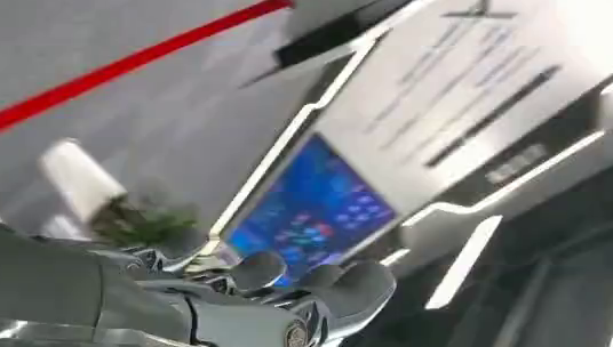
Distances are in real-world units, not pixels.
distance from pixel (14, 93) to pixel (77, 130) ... 2 ft
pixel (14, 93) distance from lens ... 6 ft
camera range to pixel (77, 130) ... 8 ft
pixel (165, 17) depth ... 8 ft
